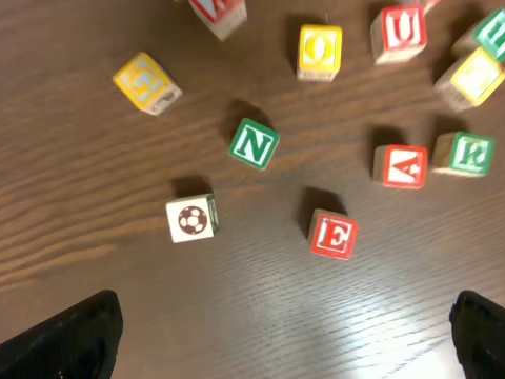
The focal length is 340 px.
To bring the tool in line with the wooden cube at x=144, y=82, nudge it left.
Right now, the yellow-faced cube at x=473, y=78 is 234 mm from the gripper tips.
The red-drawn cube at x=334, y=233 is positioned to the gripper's right.
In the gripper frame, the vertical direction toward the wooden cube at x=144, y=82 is up.
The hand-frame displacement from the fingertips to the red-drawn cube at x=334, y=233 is 38 mm to the right, 68 mm down and 143 mm forward.
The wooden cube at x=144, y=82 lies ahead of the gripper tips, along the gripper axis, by 179 mm.
